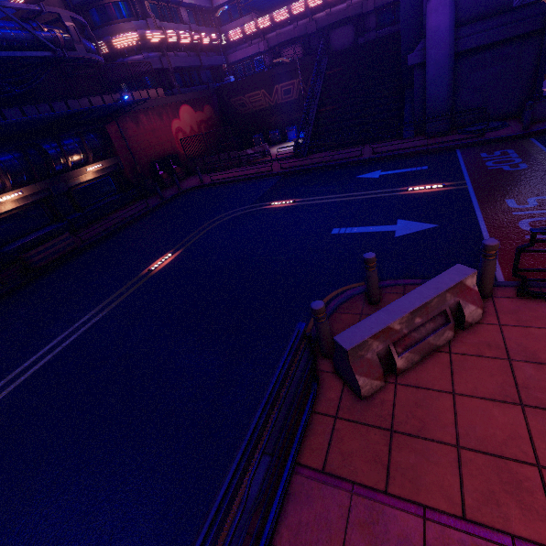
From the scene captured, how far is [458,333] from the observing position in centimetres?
464

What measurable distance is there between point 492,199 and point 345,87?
56.8ft

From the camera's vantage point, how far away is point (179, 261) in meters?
10.3

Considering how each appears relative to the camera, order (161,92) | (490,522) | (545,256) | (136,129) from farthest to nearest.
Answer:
(161,92), (136,129), (545,256), (490,522)

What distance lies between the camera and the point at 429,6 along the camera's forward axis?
1386 centimetres

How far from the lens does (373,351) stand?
13.2ft

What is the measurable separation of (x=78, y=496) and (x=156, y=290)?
5432 mm

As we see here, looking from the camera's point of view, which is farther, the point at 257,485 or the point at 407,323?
the point at 407,323

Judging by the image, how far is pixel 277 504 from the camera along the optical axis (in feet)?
10.7

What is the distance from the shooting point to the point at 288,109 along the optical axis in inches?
1069

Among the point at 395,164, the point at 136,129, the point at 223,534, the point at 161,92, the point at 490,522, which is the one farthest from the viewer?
the point at 161,92

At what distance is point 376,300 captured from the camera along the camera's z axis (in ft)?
18.4

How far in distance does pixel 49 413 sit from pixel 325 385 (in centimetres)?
531

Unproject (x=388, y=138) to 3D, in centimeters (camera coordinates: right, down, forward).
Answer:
(693, -805, 1742)

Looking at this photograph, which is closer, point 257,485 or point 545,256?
point 257,485

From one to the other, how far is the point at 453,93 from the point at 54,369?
20.4m

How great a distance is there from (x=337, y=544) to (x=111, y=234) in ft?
54.0

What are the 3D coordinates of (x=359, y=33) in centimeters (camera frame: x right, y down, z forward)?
(774, -2147, 2590)

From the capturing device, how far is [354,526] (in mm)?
3012

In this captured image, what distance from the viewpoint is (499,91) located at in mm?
14457

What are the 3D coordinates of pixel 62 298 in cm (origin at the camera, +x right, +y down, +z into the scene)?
(-727, 86, 1015)

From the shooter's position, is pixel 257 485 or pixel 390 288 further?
pixel 390 288

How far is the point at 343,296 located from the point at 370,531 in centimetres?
383
